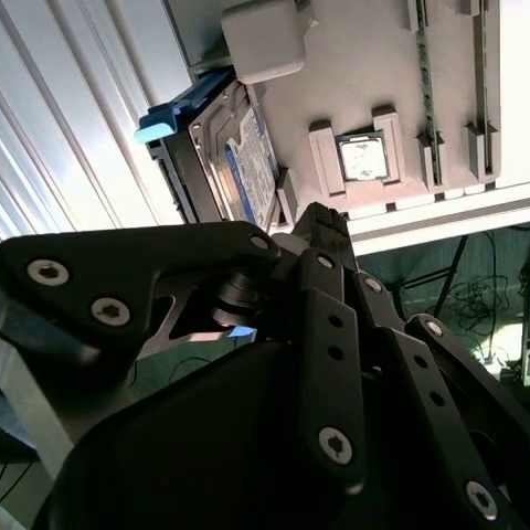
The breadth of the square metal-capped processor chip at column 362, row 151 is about 3.4 centimetres.
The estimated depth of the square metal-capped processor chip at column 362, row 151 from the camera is 32.6 centimetres.
